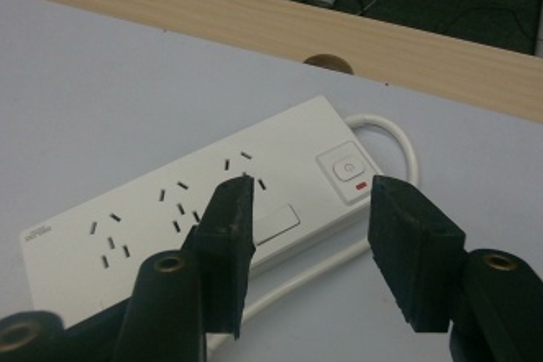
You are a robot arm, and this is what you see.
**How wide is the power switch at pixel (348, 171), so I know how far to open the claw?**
2.7 cm.

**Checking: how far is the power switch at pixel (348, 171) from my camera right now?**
21.8 cm.

